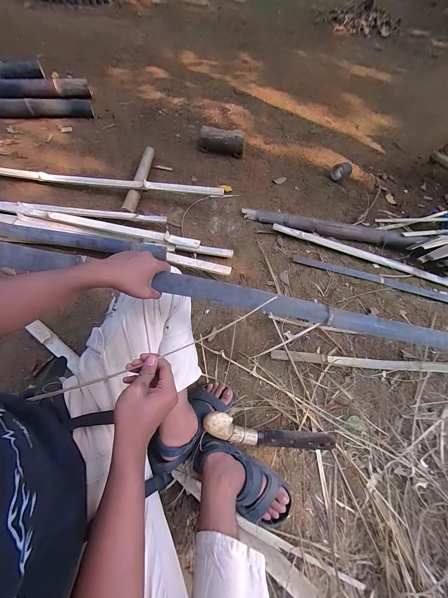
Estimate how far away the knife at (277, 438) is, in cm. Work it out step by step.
Opposite edges: (202, 421), (334, 447)
Physical size across the view ≈ 35.8 cm
Size in the image = √((334 − 202)² + (447 − 421)²) = 135 px
Focal length ≈ 220 px
Depth = focal length × physical size ÷ size in the image = 220 × 35.8 ÷ 135 = 58.3 cm
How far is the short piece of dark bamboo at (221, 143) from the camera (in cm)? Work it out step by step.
Opposite edges: (198, 136), (244, 145)
Physical size across the view ≈ 30.5 cm
Size in the image = √((244 − 198)² + (145 − 136)²) = 47 px
Depth = focal length × physical size ÷ size in the image = 220 × 30.5 ÷ 47 = 142.8 cm
